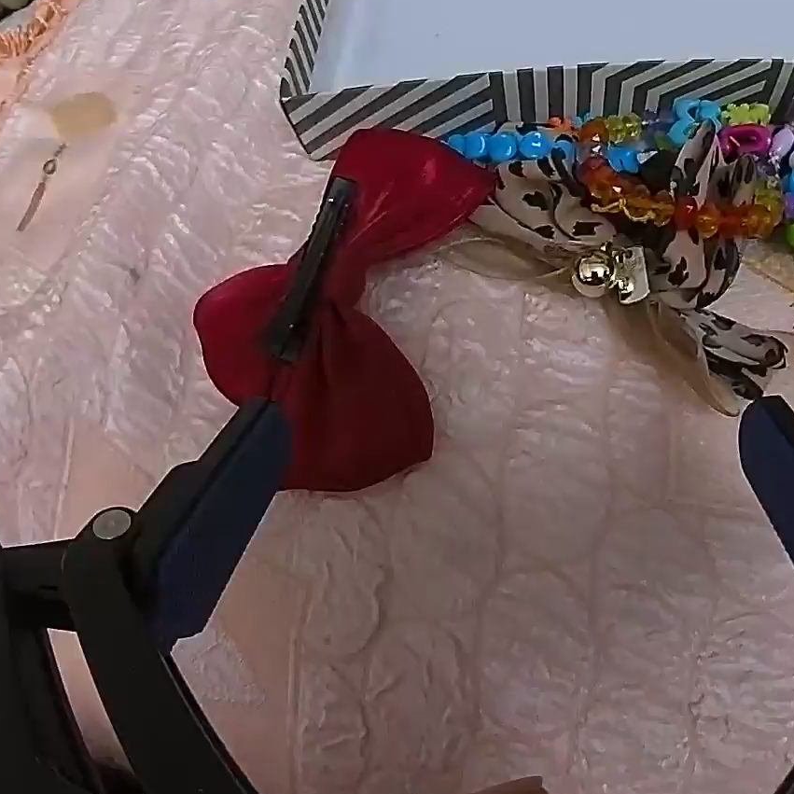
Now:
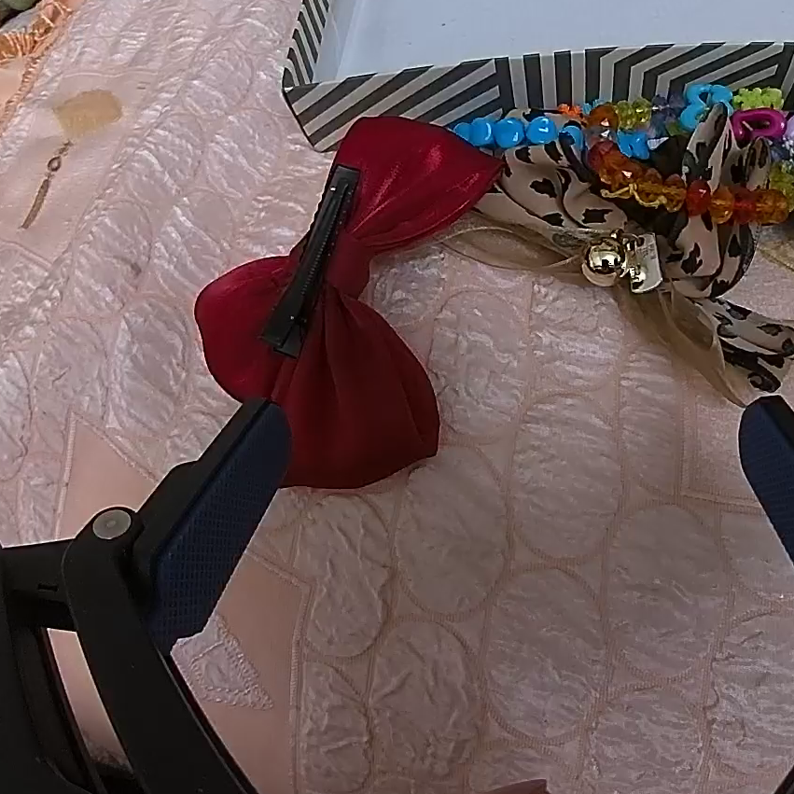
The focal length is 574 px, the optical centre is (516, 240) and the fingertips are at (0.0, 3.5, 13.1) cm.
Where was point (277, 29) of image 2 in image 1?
[273, 36]
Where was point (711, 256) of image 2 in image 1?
[697, 268]
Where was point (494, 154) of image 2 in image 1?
[487, 167]
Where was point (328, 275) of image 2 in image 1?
[326, 284]
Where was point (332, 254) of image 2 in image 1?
[329, 263]
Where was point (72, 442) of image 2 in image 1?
[71, 446]
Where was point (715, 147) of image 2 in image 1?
[702, 163]
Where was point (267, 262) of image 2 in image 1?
[265, 270]
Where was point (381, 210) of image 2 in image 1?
[377, 221]
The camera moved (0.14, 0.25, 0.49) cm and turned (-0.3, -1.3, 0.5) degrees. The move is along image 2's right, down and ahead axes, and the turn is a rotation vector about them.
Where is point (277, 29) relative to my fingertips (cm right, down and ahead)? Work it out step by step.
Match in image 1: (273, 36)
Lens distortion: too large to triangulate
Estimated depth ≈ 25.0 cm
Right of the camera ≈ -11.7 cm
Down from the camera ≈ -10.3 cm
Offset = (right, down, depth) - fingertips = (-11.7, -10.3, 25.0) - (0.0, 3.5, 13.1) = (-11.7, -13.8, 11.9) cm
Between the fingers? no
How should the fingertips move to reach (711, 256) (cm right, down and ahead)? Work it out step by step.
Match in image 1: (697, 268)
Lens distortion: small
Corrected for the turn = (697, 268) rotated by (0.3, 1.3, -0.5) degrees = (712, 264)
Shift in y = 264 - 256 = 8 px, too small to triangulate
Estimated depth ≈ 15.0 cm
Right of the camera ≈ 5.3 cm
Down from the camera ≈ 0.4 cm
Offset = (right, down, depth) - fingertips = (5.3, 0.4, 15.0) - (0.0, 3.5, 13.1) = (5.3, -3.1, 1.9) cm
Between the fingers? no
